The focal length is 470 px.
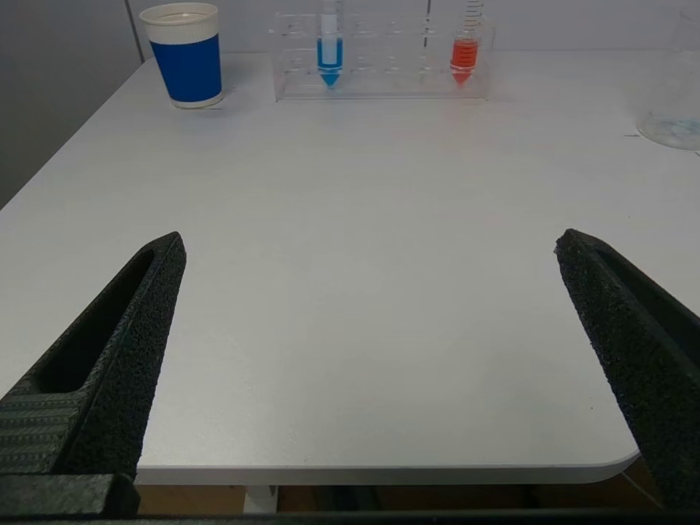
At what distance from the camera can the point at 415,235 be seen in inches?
13.38

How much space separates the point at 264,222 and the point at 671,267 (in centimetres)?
28.1

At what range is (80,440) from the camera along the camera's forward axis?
67 mm

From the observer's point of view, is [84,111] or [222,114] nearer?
[222,114]

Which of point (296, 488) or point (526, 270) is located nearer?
point (296, 488)

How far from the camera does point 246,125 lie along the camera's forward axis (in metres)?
0.483

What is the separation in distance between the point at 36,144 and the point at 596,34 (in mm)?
918

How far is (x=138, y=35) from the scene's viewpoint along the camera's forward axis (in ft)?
2.191

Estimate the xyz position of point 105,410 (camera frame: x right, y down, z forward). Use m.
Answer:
(-0.039, 0.024, 0.074)

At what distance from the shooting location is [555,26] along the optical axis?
2.130 ft

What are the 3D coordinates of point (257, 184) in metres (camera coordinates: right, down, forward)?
(-0.077, -0.065, 0.391)

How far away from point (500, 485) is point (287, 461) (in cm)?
10.0

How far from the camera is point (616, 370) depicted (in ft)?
0.311

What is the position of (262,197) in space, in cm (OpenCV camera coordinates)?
(-7.0, -5.3, 37.7)

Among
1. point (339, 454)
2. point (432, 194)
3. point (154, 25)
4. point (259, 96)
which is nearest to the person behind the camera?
point (339, 454)

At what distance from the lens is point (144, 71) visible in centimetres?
61.1

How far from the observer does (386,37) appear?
54.8 cm

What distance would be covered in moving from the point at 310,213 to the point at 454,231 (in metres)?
0.108

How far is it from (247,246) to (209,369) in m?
0.105

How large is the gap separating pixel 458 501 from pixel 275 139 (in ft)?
1.153

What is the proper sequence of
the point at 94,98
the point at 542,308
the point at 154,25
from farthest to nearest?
the point at 94,98 → the point at 154,25 → the point at 542,308

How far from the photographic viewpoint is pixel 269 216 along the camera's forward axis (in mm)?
356

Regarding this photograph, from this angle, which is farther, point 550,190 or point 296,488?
point 550,190
